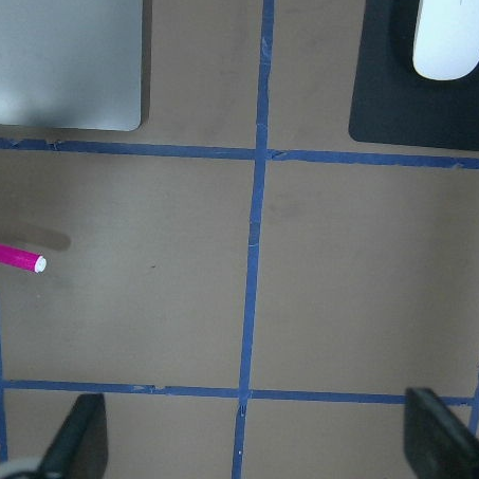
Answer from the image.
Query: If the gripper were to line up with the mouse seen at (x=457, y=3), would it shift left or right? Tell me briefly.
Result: Easy: right.
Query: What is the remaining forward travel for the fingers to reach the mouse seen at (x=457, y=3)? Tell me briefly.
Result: The mouse seen at (x=457, y=3) is 0.252m ahead.
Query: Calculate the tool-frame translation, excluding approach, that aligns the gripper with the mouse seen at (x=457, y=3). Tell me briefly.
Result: Move 0.178m to the right and 0.207m up.
